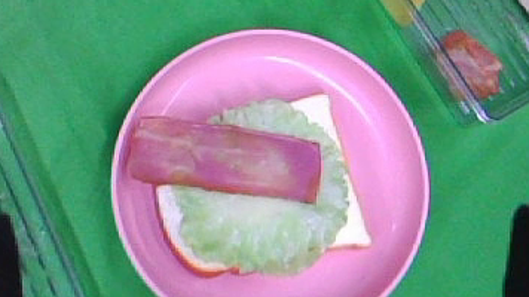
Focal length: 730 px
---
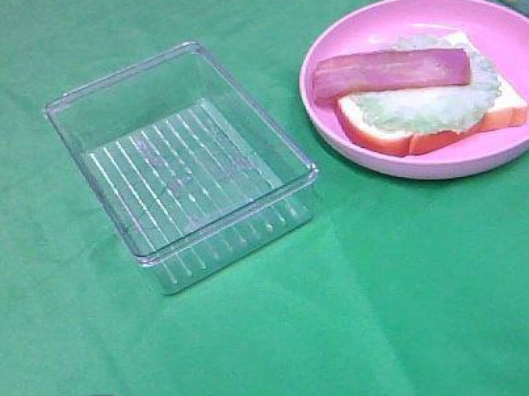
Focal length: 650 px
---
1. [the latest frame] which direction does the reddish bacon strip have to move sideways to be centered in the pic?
Left
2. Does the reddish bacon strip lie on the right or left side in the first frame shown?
Left
